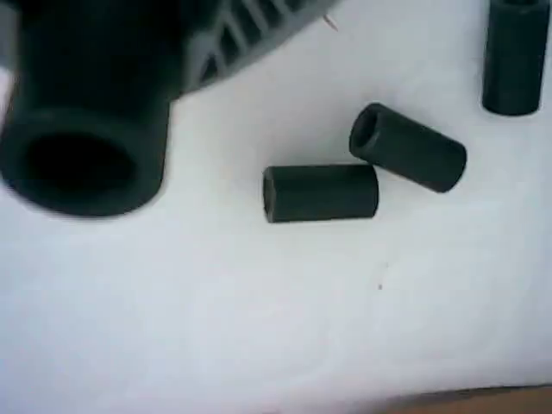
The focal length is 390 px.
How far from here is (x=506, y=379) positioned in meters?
0.210

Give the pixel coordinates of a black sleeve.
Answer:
[83,155]
